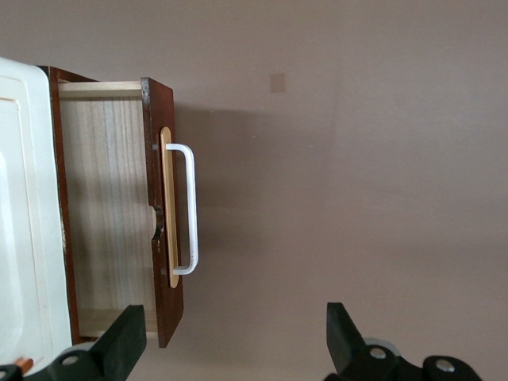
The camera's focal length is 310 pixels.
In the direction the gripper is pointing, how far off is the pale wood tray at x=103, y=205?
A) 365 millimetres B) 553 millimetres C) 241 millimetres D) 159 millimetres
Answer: C
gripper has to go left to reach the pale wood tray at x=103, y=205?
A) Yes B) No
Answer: A
